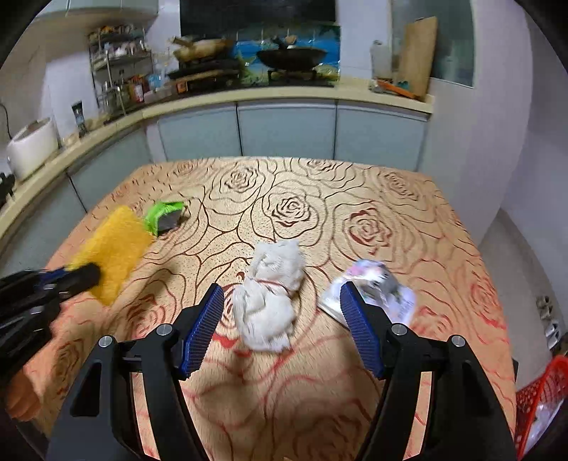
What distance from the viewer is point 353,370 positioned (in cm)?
13.0

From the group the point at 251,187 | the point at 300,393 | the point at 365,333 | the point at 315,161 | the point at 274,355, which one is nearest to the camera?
the point at 365,333

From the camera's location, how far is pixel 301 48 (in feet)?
2.075

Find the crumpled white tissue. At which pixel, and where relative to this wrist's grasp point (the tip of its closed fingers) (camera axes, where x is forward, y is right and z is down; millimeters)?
[272, 301], offset (18, -8, 12)

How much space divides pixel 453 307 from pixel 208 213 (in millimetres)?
306

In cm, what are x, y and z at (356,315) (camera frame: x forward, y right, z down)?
(9.1, 3.4, 3.8)

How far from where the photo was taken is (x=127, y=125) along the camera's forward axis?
0.616 meters

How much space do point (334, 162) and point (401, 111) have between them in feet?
1.815

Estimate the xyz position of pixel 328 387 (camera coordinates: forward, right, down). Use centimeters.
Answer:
(12.3, 3.2, 10.8)

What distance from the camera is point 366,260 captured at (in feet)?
0.553

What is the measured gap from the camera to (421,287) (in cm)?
17.7

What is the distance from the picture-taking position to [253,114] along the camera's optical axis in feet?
2.336

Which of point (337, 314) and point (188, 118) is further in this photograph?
point (188, 118)

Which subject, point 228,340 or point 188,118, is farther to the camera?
point 188,118

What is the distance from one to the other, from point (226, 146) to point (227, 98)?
197mm

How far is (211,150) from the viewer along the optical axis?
2.669 ft

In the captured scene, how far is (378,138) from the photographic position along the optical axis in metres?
0.726

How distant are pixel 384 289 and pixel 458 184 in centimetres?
65.9
